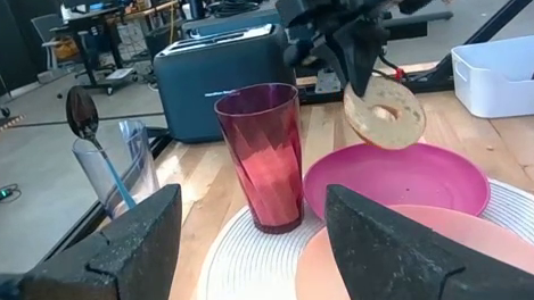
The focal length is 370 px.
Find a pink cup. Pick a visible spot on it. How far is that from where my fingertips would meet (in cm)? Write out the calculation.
Where the fingertips would meet: at (255, 199), depth ≈ 11.0 cm
Pink cup: at (264, 155), depth ≈ 37.9 cm
Forward = object depth − fingertip depth = 37.9 − 11.0 = 26.9 cm
Right of the fingertips ≈ 3.5 cm
Down from the fingertips ≈ 0.1 cm
Straight-line distance = √(forward² + right² + down²) = √(26.9² + 3.5² + 0.1²) = 27.1 cm
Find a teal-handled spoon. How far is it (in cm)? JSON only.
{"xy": [93, 143], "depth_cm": 41.6}
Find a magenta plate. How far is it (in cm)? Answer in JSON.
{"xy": [428, 177], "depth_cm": 44.5}
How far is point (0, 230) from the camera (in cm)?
216.4
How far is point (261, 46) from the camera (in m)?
0.596
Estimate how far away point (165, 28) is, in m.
4.595
